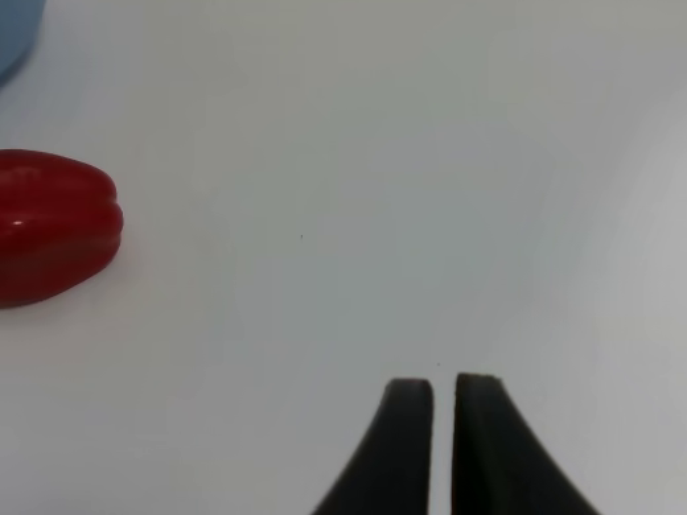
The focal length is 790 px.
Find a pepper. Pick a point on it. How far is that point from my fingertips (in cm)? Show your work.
Where the fingertips would meet: pixel (450, 444), depth ≈ 12.0 cm
Pepper: pixel (53, 229), depth ≈ 39.0 cm
Forward = object depth − fingertip depth = 39.0 − 12.0 = 27.0 cm
Right of the fingertips ≈ -18.2 cm
Down from the fingertips ≈ -3.6 cm
Straight-line distance = √(forward² + right² + down²) = √(27.0² + (-18.2)² + (-3.6)²) = 32.8 cm
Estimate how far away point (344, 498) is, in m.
0.084
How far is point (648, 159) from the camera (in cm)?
50.1
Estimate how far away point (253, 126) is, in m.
0.519
